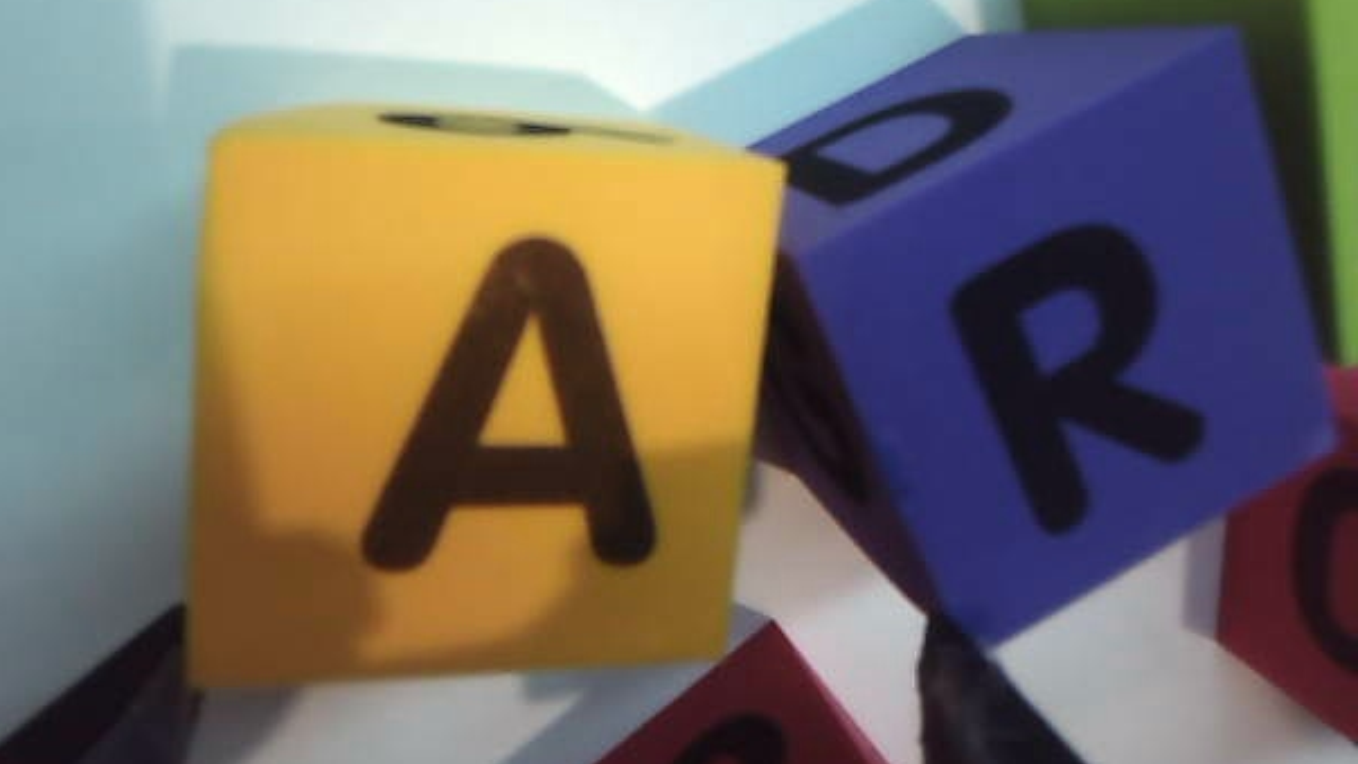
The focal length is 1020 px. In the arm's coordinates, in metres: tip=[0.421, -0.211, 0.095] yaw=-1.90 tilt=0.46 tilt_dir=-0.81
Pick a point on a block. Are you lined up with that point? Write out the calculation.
Block: pixel (483, 406)
Spot straight below the gripper: (553, 639)
Gap right in the picture ~ -0.007 m
Gap up in the picture ~ 0.023 m
Picture right, in the arm's axes = (cos(yaw), sin(yaw)) = (cos(-1.90), sin(-1.90)) = (-0.323, -0.946)
Picture up, in the arm's axes = (-sin(yaw), cos(yaw)) = (0.946, -0.323)
Move = gap right * picture right + gap up * picture up = -0.007 * (-0.323, -0.946) + 0.023 * (0.946, -0.323) = (0.024, -0.001) m
Target = tip + move = (0.421, -0.211) + (0.024, -0.001) = (0.445, -0.212) m
Distance to move = sqrt(0.024**2 + (-0.001)**2) = 0.024 m
Lined up (within 0.02 m)? 0.024 >= 0.02, so no
